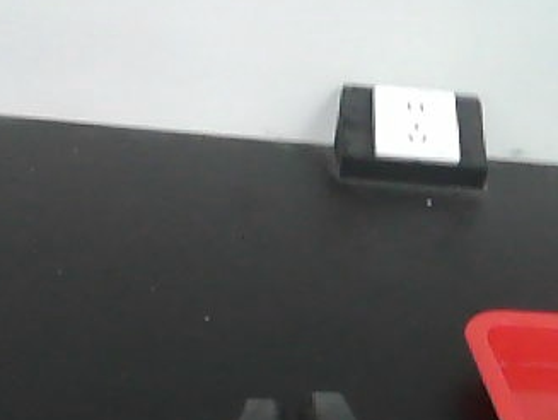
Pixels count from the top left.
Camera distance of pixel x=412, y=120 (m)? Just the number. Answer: 0.848
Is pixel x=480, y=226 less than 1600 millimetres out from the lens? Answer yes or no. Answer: yes
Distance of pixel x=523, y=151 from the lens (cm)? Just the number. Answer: 92.4
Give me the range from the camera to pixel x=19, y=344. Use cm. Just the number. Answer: 54.3
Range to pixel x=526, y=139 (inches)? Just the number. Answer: 36.2
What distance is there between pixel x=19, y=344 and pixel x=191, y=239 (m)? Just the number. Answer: 0.187
